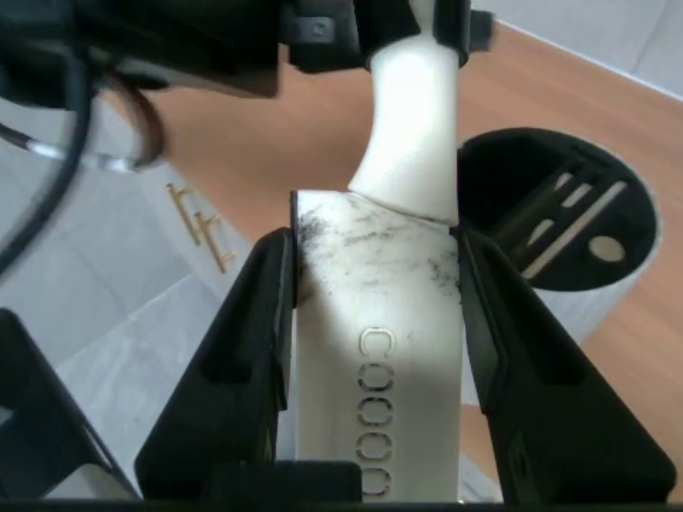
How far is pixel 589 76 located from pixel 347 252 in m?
0.667

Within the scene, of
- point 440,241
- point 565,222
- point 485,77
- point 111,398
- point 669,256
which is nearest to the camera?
point 440,241

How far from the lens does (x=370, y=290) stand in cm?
16.5

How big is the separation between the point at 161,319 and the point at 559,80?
1.176 m

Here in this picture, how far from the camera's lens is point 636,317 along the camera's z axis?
43.6cm

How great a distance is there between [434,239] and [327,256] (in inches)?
1.58

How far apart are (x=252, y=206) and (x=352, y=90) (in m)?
0.264

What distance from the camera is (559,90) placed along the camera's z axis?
656 millimetres

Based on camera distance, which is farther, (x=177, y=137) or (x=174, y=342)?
(x=174, y=342)

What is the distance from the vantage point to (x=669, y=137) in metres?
0.578

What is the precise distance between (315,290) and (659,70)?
2.181 ft

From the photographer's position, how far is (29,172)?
35.68 inches

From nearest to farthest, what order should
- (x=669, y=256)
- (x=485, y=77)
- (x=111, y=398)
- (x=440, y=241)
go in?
(x=440, y=241) → (x=669, y=256) → (x=485, y=77) → (x=111, y=398)

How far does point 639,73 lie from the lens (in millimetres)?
627

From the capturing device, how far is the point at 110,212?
1076 mm

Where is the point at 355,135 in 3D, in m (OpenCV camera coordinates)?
(0.018, -0.161, 0.622)

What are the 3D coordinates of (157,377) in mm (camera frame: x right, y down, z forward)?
(-506, 335, 1272)

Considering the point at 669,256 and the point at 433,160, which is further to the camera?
the point at 669,256

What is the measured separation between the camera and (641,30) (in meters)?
0.595

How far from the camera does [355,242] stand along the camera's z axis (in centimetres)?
17.5

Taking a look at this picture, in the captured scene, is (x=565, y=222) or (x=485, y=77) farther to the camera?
(x=485, y=77)

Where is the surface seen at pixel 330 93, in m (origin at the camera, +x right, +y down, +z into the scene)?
(-0.016, -0.243, 0.691)

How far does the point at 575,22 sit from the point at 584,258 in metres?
0.481
